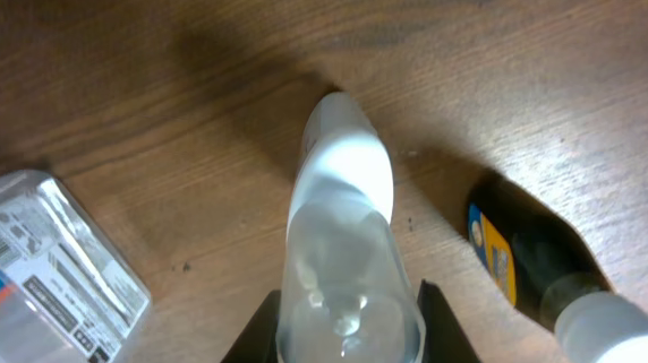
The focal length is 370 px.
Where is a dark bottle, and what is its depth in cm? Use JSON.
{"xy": [531, 251], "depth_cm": 15.4}
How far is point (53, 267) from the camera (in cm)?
17.0
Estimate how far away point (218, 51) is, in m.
0.186
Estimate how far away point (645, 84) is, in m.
0.195
